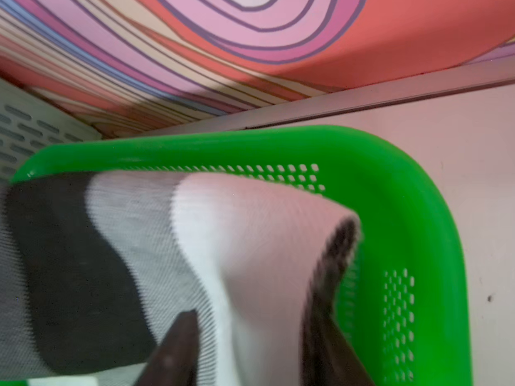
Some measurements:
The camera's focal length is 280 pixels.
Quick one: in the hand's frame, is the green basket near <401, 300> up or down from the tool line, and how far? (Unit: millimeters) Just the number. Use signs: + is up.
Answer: -29
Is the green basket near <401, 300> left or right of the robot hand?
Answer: right
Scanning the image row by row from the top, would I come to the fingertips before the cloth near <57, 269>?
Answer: No.
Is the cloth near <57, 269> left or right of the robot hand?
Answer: left
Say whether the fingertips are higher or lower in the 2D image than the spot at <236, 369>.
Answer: Higher.
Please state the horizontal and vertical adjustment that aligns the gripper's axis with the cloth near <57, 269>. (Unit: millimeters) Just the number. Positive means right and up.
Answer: [-114, -29]
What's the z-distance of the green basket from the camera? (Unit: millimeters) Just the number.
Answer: 140
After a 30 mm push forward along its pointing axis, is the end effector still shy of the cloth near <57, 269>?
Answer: Yes.
